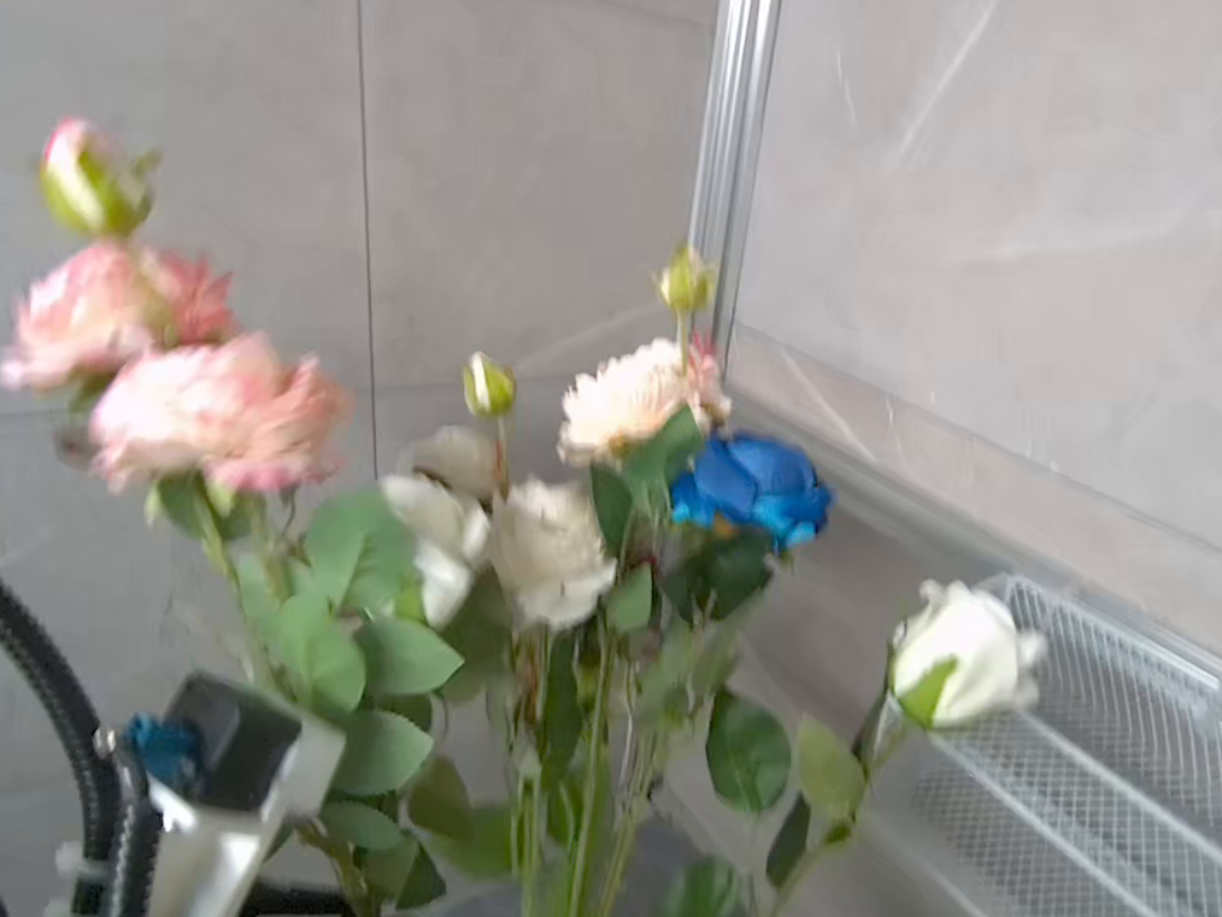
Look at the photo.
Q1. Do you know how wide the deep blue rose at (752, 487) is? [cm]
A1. ~3.9 centimeters

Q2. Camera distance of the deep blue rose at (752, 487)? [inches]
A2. ~14.2 inches

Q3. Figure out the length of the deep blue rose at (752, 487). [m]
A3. ~0.067 meters

